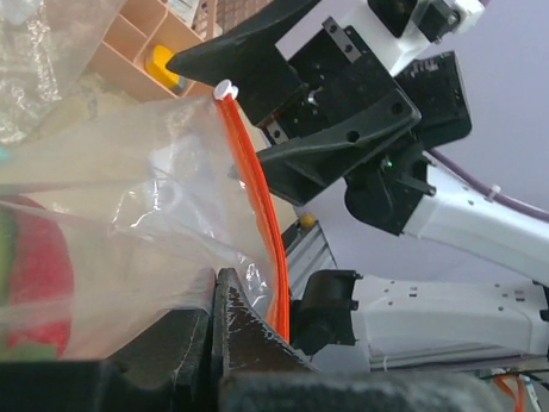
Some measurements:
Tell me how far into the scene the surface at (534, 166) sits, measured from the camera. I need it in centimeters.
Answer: 68.2 centimeters
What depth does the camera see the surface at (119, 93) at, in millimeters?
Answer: 540 millimeters
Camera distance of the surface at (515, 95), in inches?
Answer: 26.2 inches
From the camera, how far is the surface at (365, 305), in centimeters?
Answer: 52.6 centimeters
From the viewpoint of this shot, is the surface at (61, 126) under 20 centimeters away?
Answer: no
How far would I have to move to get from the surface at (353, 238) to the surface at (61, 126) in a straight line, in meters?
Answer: 0.566 meters
